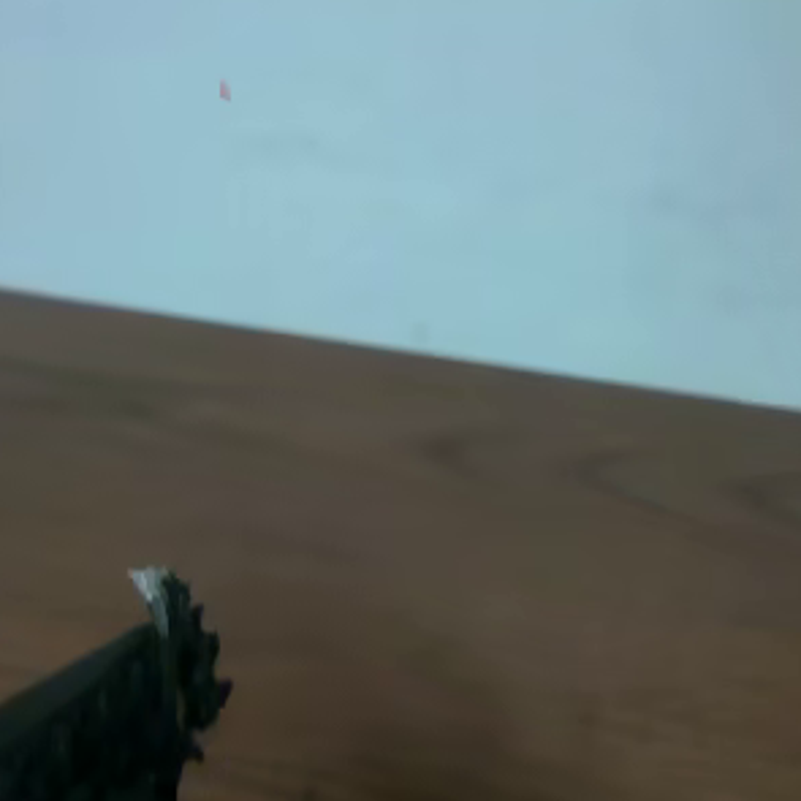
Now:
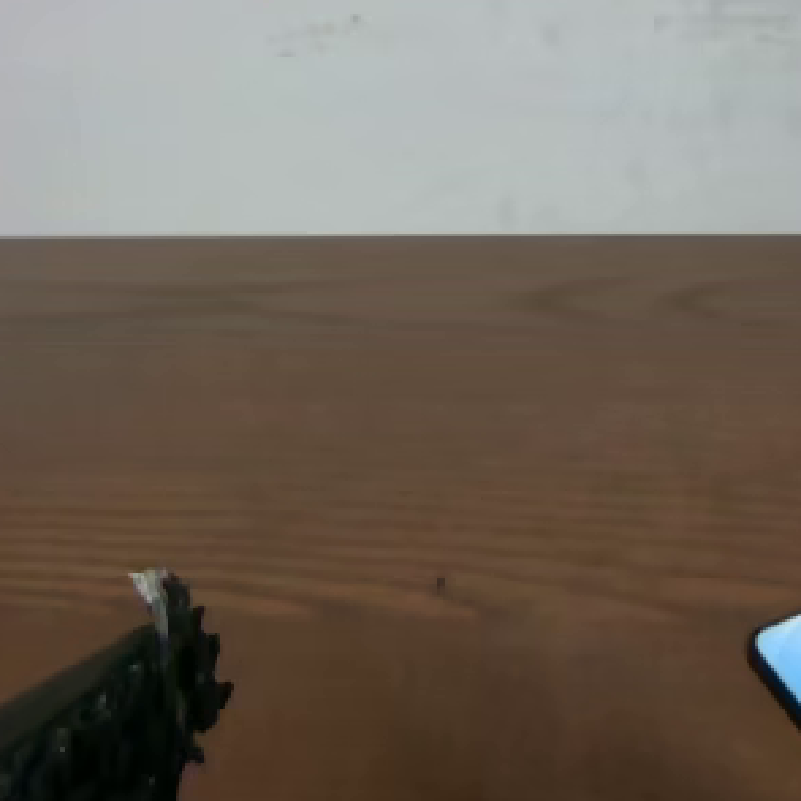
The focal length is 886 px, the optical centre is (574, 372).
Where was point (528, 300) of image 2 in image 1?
[438, 446]
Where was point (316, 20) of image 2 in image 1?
[269, 134]
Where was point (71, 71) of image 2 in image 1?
[7, 136]
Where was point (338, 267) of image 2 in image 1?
[256, 373]
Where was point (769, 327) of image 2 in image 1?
[661, 513]
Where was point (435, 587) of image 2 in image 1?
[304, 799]
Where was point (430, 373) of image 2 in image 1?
[331, 527]
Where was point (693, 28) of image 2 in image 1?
[635, 206]
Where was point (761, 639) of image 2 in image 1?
out of view
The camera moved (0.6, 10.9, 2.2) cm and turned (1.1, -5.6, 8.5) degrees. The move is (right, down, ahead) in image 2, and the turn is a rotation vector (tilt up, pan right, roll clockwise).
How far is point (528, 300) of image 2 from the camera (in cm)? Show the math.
Match in image 1: (438, 446)
Lens distortion: small
Corrected for the turn = (438, 446) rotated by (-1.1, 5.6, -8.5) degrees = (539, 475)
Shift in y = 475 - 300 = 175 px
Pixels from centre = 475 - 372 = 103 px
Depth = (focal length * move down - pixels from centre * move ahead) / shift = (886 * 10.9 - 103 * 2.2) / 175 = (9657.4 - 226.6) / 175 = 9430.8 / 175 = 53.9 cm
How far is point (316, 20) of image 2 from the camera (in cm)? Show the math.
Match in image 1: (269, 134)
Lens distortion: small
Corrected for the turn = (269, 134) rotated by (-1.1, 5.6, -8.5) degrees = (335, 199)
Shift in y = 199 - 20 = 179 px
Pixels from centre = 199 - 372 = -173 px
Depth = (focal length * move down - pixels from centre * move ahead) / shift = (886 * 10.9 - (-173) * 2.2) / 179 = (9657.4 - (-380.6)) / 179 = 10038 / 179 = 56.1 cm
